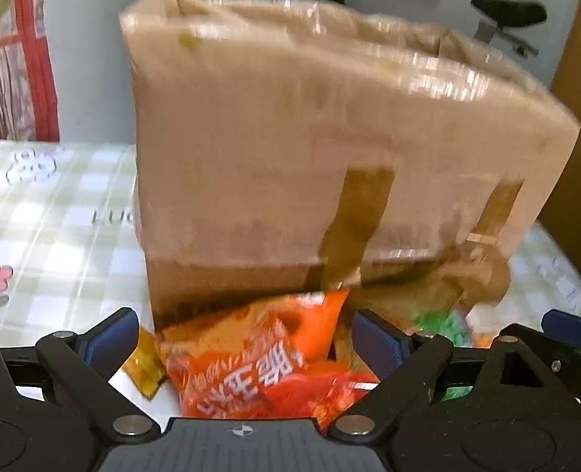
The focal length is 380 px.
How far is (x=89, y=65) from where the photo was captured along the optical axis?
0.955 meters

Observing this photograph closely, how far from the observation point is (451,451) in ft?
0.171

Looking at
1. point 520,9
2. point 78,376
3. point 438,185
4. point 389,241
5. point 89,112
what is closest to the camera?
point 78,376

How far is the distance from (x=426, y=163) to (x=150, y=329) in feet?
0.740

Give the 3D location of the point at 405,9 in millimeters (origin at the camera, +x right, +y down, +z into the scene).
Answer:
(454, -830, 1186)

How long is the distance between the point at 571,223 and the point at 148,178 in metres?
0.880

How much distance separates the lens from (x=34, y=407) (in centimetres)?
5.4

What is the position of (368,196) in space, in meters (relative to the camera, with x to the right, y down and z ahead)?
(0.042, -0.021, 0.200)

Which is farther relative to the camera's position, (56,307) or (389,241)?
(56,307)

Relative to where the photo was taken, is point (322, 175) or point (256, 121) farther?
point (322, 175)

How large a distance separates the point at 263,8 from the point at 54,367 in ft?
1.055

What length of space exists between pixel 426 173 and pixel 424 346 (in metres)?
0.126

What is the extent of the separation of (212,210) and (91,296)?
0.544ft

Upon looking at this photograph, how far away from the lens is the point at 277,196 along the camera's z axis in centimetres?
19.0

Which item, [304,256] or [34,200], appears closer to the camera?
[304,256]

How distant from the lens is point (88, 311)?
0.883ft

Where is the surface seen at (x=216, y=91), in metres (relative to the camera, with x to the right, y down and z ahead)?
(-0.029, -0.059, 0.146)

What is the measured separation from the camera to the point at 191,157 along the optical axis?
0.546 ft

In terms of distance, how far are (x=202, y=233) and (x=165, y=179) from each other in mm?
39

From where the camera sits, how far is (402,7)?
46.74 inches

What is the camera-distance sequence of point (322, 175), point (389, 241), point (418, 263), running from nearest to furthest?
point (322, 175) → point (389, 241) → point (418, 263)

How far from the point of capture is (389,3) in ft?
3.964

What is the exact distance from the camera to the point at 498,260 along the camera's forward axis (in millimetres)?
275
